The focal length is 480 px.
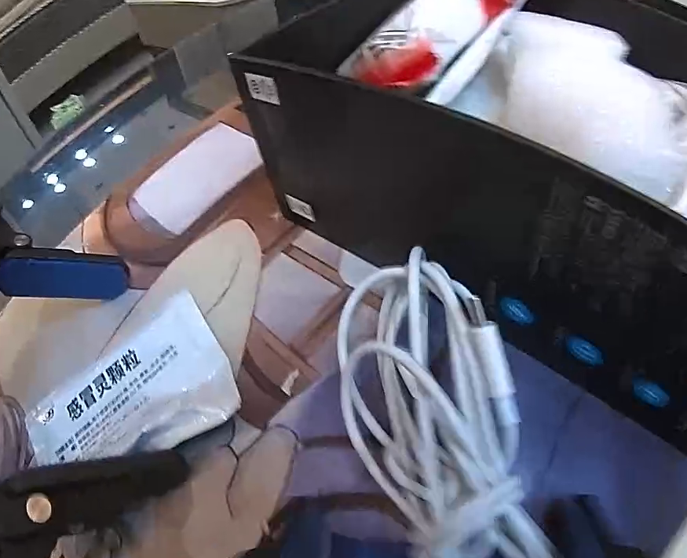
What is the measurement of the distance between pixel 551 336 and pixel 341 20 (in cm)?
12.7

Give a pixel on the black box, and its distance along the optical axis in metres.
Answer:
(575, 254), 0.094 metres

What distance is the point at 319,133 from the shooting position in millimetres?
130

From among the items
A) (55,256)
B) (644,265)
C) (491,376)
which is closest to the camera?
(644,265)

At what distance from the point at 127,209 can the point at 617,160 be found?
0.208 meters

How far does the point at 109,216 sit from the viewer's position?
219 mm

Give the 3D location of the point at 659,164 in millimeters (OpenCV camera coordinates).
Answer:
(59, -26, 79)

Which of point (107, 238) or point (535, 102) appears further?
point (107, 238)

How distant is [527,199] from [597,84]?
3.6 cm

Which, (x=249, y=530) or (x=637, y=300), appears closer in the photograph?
(x=637, y=300)

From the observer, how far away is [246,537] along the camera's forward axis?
0.118m

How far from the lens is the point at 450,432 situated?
10.2 centimetres

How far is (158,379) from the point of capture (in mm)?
153

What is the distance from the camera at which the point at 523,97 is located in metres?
0.104

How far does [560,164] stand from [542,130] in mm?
21

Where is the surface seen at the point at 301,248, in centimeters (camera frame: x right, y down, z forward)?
(-1.5, -1.1, 17.7)

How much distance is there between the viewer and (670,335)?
85 millimetres

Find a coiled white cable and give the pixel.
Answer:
[456,465]

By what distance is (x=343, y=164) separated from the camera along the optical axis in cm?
13.3
